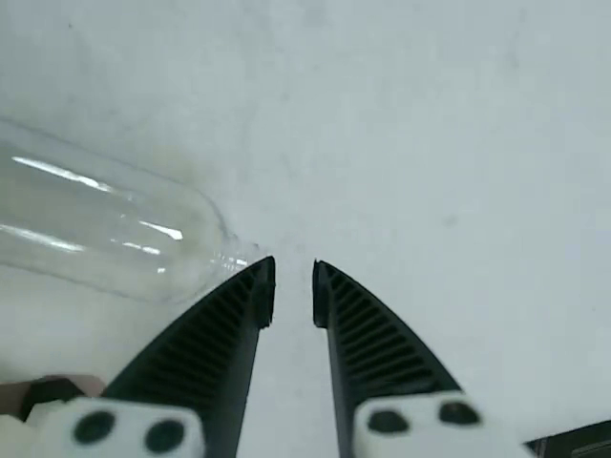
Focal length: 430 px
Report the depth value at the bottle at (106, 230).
Around 167 mm
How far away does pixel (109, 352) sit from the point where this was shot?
Around 177 mm
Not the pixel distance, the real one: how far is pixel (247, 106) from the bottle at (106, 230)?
Around 73 mm
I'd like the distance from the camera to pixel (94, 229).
Around 165 mm
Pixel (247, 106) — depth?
Around 171 mm
